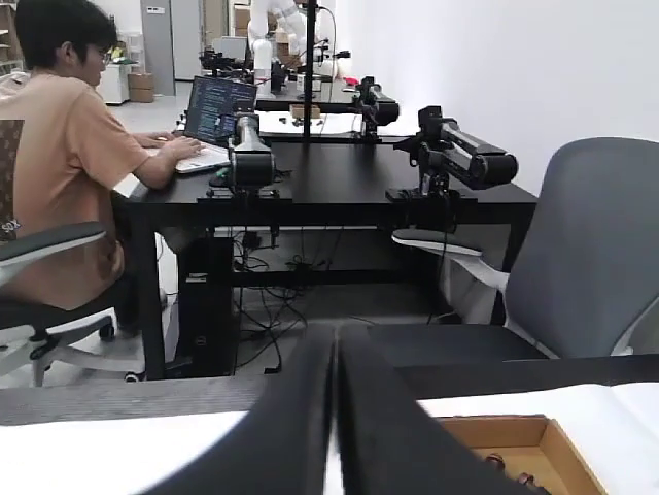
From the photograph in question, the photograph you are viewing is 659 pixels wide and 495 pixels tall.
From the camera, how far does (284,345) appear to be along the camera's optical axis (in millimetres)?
2001

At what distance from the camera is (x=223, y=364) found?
5.969 ft

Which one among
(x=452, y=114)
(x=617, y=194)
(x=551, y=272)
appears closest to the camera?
(x=617, y=194)

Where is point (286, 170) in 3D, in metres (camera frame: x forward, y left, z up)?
(1.702, 0.146, 0.183)

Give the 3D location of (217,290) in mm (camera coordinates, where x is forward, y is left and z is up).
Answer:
(1737, 385, -222)

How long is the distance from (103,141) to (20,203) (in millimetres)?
267

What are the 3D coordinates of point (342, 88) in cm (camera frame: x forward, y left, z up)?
(346.7, -8.2, 93.4)

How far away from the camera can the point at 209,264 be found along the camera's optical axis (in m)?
1.862

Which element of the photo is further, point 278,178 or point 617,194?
point 278,178

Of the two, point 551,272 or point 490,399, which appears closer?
point 490,399

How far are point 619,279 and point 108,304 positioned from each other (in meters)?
1.358

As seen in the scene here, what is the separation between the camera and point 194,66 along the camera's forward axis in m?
5.380

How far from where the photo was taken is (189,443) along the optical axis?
572 mm

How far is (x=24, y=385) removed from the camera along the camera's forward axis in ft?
5.327

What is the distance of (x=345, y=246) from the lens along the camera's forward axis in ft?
8.968

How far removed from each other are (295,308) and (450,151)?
3.780 ft

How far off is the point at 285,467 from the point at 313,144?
212.5 cm

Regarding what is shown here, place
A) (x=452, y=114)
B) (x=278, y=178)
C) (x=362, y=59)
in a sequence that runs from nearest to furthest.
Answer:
(x=278, y=178) → (x=452, y=114) → (x=362, y=59)

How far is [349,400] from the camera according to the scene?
9.3 cm

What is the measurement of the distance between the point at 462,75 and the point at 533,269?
1.045 m

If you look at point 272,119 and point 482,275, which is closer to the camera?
point 482,275

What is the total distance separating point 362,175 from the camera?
171.7 centimetres

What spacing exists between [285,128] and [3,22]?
3.221m
